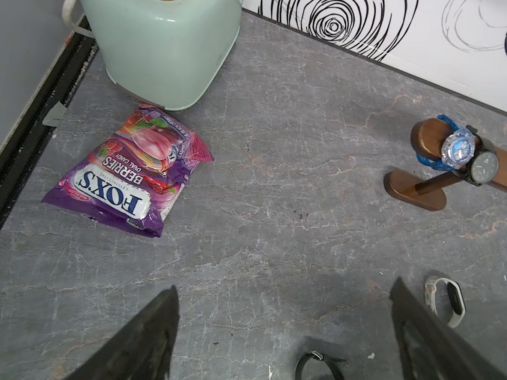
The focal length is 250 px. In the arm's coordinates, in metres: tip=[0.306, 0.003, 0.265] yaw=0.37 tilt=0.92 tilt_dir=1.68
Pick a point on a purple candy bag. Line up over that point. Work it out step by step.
Purple candy bag: pixel (124, 185)
Where the gripper would land: (217, 282)
Offset right in the picture ≈ -0.117 m
Offset up in the picture ≈ 0.097 m
Picture right, in the arm's axes = (cos(yaw), sin(yaw)) = (cos(0.37), sin(0.37)) = (0.932, 0.362)
Picture up, in the arm's axes = (-sin(yaw), cos(yaw)) = (-0.362, 0.932)
Move = offset right × picture right + offset up × picture up = -0.117 × (0.932, 0.362) + 0.097 × (-0.362, 0.932) = (-0.144, 0.048) m
New position = tip + move = (0.306, 0.003) + (-0.144, 0.048) = (0.162, 0.051) m
Length of the move = √((-0.144)² + 0.048²) = 0.152 m
Lined up before moving (within 0.02 m)? 0.152 ≥ 0.02, so no
